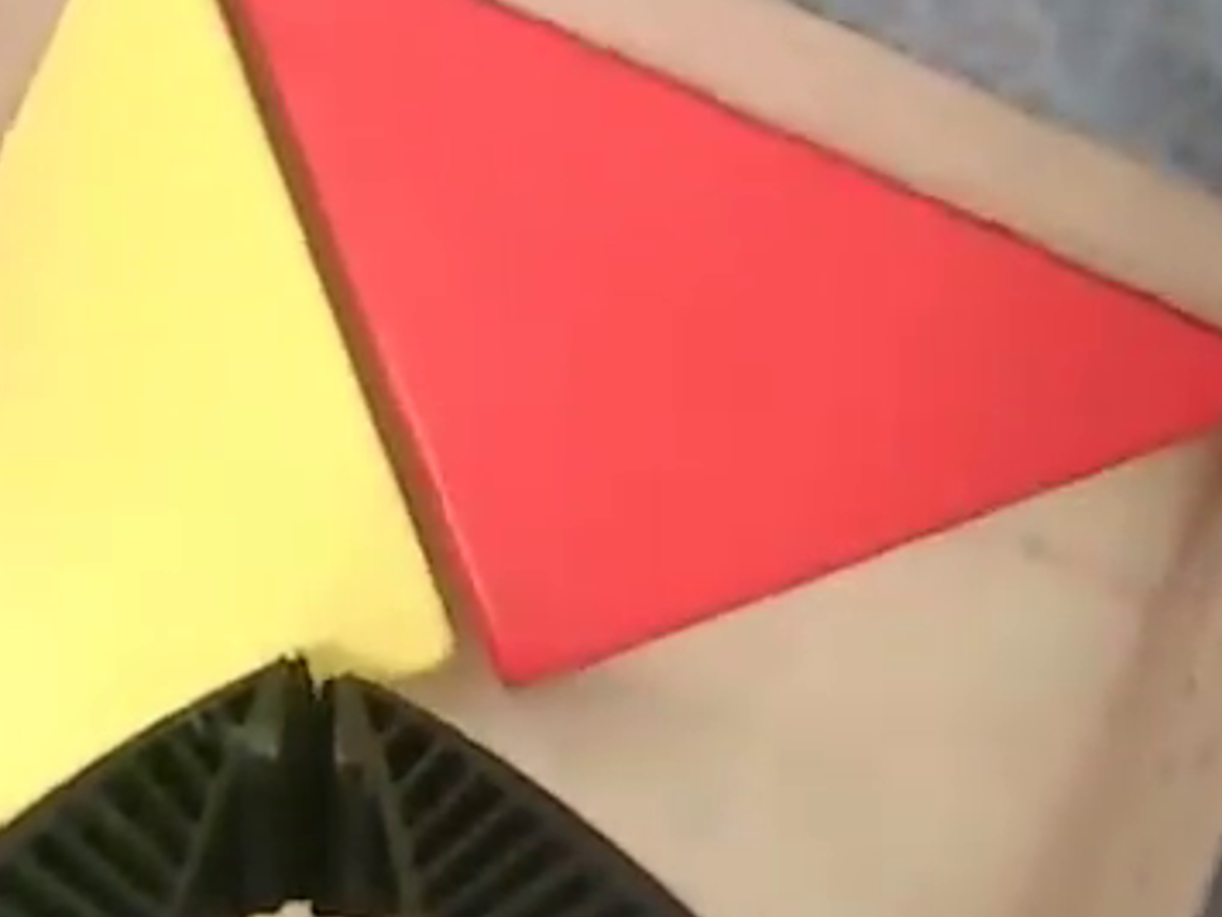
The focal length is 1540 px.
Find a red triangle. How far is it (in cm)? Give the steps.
Location: (667, 338)
Edges: (506, 679), (756, 126)
Size in pixels = sqrt((756 - 506)^2 + (679 - 126)^2) = 607 px
Actual size ≈ 4.8 cm
Distance from the camera = focal length * actual size / size in pixels = 1540 * 4.8 / 607 = 12.2 cm
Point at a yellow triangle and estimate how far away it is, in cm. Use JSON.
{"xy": [63, 465], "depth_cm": 12.2}
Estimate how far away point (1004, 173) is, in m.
0.12
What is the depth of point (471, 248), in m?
0.12
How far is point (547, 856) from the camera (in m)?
0.10
